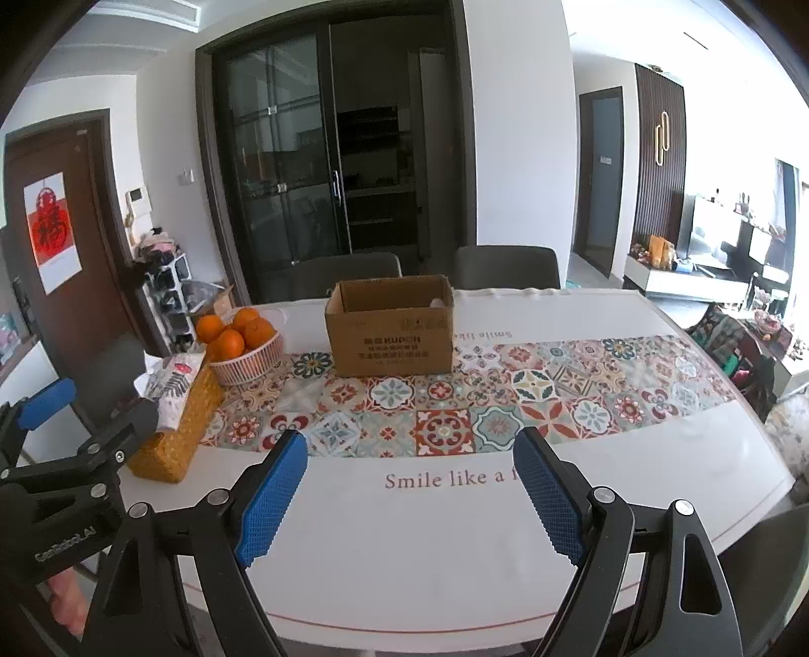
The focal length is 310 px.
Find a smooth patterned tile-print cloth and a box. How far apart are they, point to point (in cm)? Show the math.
Smooth patterned tile-print cloth: at (580, 388), depth ≈ 54.7 cm
Box: at (383, 327), depth ≈ 55.5 cm
Gap across the image ≈ 40.1 cm
Depth gap = 55.5 - 54.7 = 0.8 cm
Distance = sqrt(gap across the image^2 + depth gap^2) = sqrt(40.1^2 + 0.8^2) = 40.1 cm
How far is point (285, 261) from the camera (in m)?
1.833
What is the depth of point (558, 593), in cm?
25.6
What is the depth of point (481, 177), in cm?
144.1
